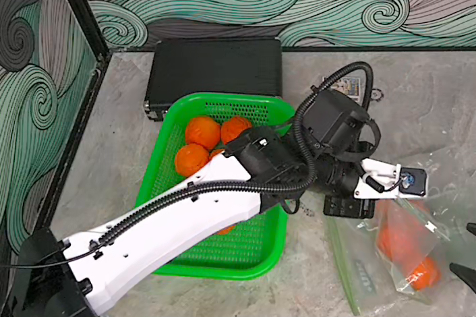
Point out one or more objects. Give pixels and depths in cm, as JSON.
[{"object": "orange fruit taken out", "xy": [204, 133], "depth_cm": 97.9}, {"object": "black hard case", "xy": [178, 69], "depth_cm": 112.2}]
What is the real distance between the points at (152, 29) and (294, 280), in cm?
70.5
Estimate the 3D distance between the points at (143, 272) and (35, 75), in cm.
70.7
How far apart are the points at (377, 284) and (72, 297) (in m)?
0.580
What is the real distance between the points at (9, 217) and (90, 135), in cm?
22.9
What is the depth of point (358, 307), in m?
0.805
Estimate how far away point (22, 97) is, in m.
0.946
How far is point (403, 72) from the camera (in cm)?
118.9
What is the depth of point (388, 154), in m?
1.044
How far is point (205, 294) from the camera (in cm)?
85.5
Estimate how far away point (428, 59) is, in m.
1.229
